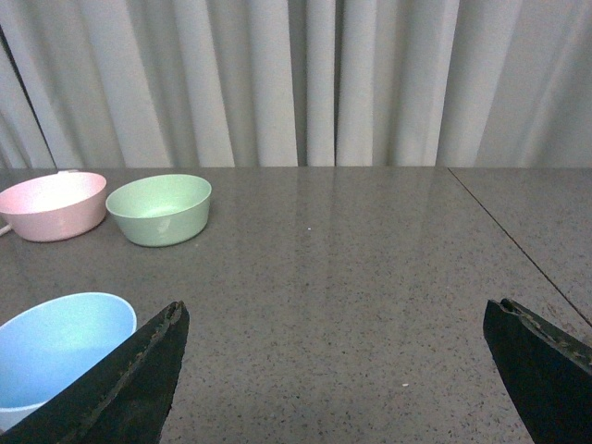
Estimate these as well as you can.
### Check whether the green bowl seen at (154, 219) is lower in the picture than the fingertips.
no

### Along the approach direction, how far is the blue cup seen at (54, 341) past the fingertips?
0.080 m

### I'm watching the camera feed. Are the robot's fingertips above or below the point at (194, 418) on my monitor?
above

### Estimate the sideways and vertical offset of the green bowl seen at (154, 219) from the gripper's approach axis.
0.155 m left / 0.115 m down

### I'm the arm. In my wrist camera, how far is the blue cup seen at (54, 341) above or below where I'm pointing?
0.102 m down

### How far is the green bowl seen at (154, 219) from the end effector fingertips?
0.321 m

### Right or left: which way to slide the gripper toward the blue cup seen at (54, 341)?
left

